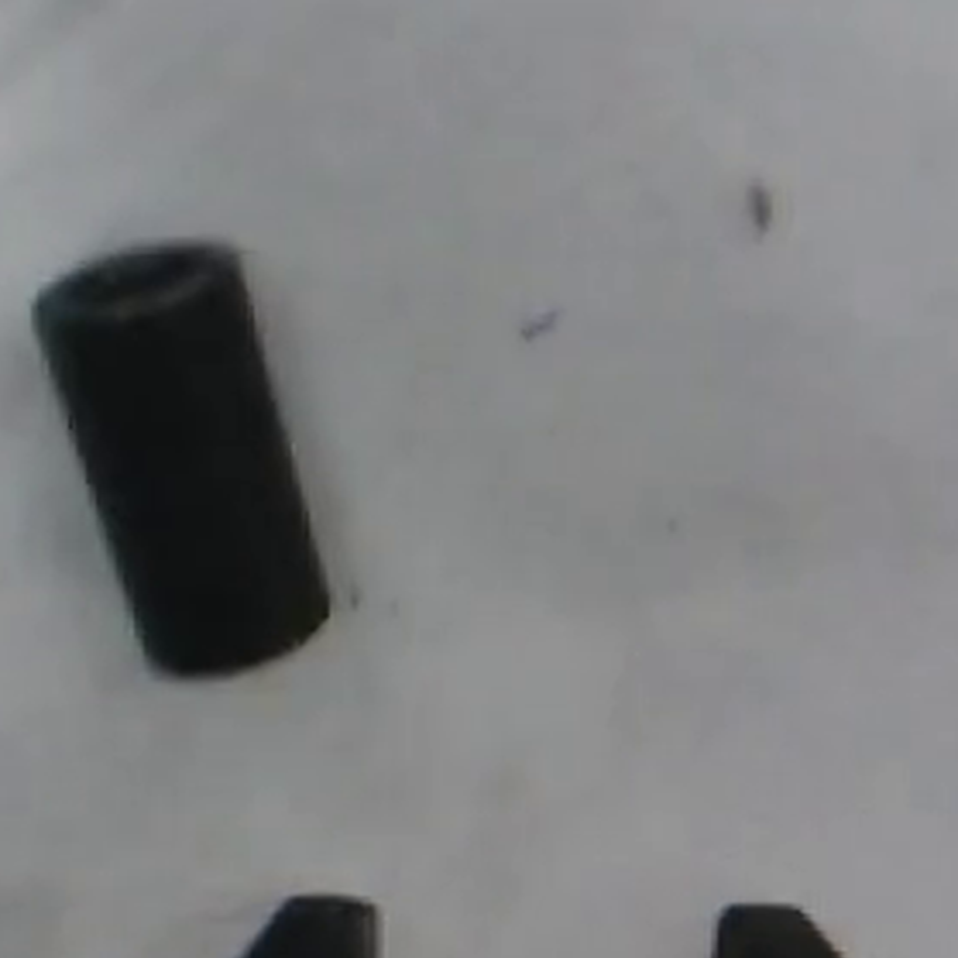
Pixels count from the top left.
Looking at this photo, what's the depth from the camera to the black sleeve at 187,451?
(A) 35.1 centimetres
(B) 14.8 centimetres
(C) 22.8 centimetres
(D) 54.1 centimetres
(B)
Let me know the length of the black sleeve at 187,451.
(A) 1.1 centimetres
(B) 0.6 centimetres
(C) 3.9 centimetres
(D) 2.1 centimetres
(C)
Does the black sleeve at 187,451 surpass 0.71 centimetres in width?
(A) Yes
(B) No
(A)
